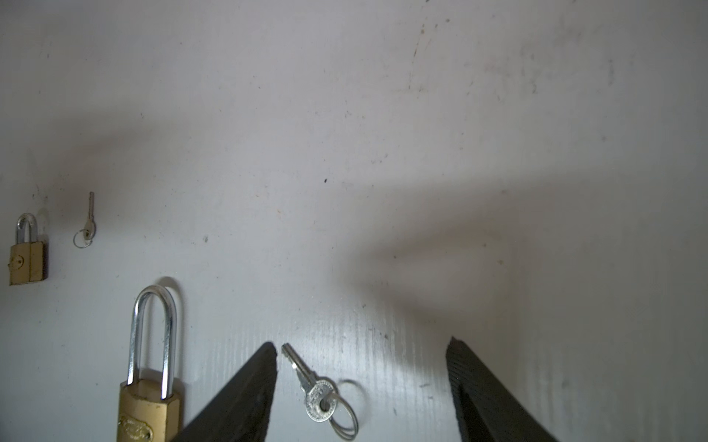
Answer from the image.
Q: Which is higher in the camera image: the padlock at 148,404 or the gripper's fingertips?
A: the gripper's fingertips
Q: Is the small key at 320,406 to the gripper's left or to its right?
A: left
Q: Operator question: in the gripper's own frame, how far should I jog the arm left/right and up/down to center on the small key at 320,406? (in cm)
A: 2.2 cm to the left / 6.1 cm down
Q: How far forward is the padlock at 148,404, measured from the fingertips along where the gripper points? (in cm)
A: approximately 3.6 cm
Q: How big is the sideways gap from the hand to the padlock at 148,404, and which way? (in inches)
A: 5.7 in to the left
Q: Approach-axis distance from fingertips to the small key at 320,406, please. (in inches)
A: approximately 0.6 in
